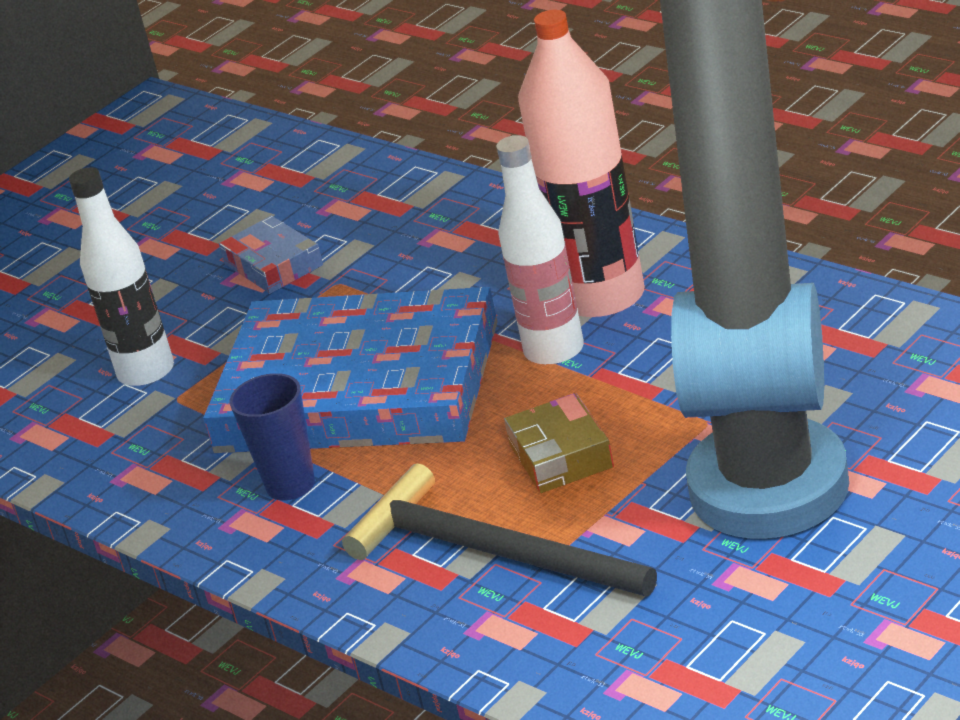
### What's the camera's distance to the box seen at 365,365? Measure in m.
2.37 metres

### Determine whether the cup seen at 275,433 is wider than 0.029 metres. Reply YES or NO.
YES

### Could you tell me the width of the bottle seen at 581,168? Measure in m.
0.08 metres

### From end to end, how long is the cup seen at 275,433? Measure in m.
0.12 metres

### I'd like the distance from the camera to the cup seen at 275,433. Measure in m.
2.24 metres

